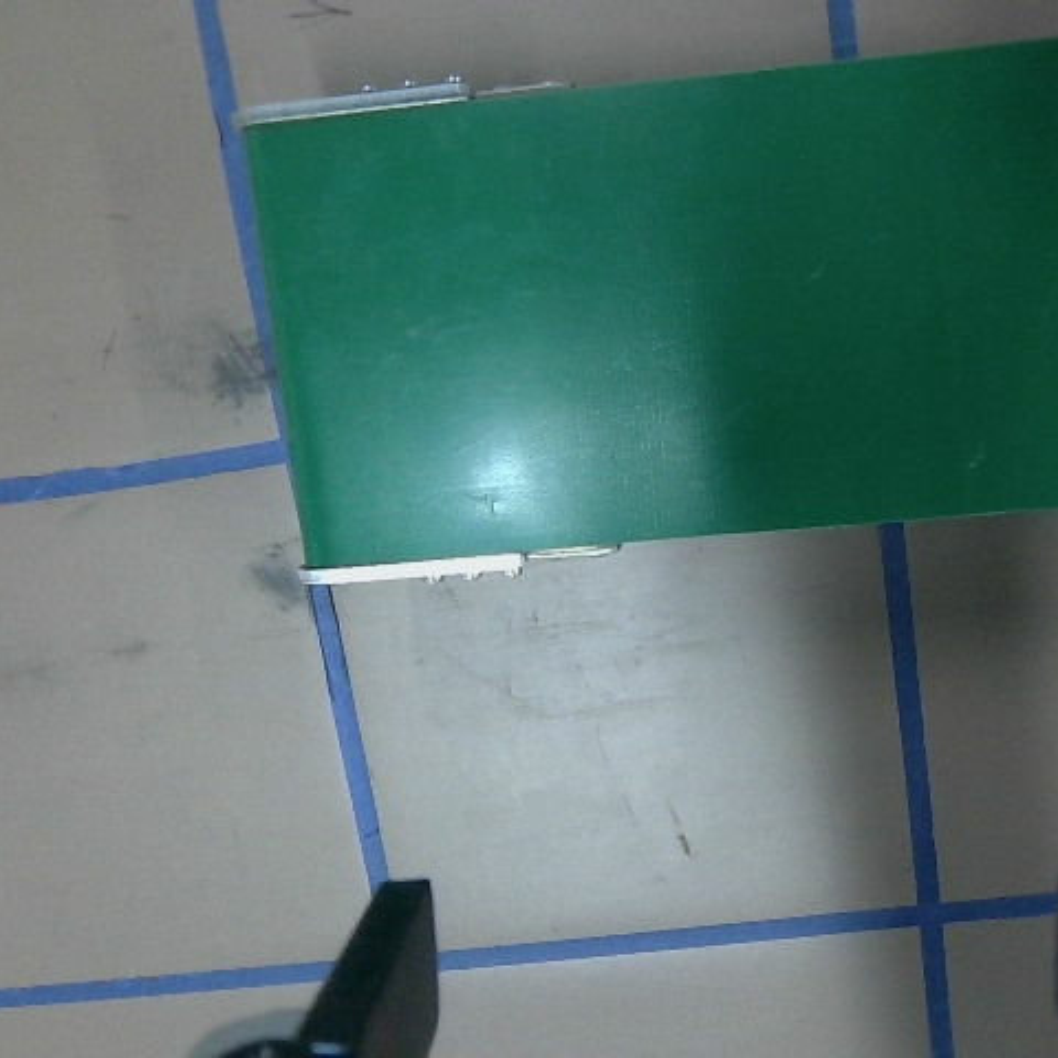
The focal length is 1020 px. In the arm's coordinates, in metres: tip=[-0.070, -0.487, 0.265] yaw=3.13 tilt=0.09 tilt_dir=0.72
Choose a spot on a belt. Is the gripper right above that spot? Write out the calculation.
Belt: at (829, 287)
Spot straight below the gripper: (733, 562)
Offset right in the picture ≈ 0.031 m
Offset up in the picture ≈ 0.106 m
Picture right, in the arm's axes = (cos(yaw), sin(yaw)) = (cos(3.13), sin(3.13)) = (-1.000, 0.012)
Picture up, in the arm's axes = (-sin(yaw), cos(yaw)) = (-0.012, -1.000)
Move = offset right × picture right + offset up × picture up = 0.031 × (-1.000, 0.012) + 0.106 × (-0.012, -1.000) = (-0.032, -0.106) m
Goal = tip + move = (-0.070, -0.487) + (-0.032, -0.106) = (-0.102, -0.593) m
Distance to move = √((-0.032)² + (-0.106)²) = 0.111 m
Lined up (within 0.02 m)? 0.111 ≥ 0.02, so no
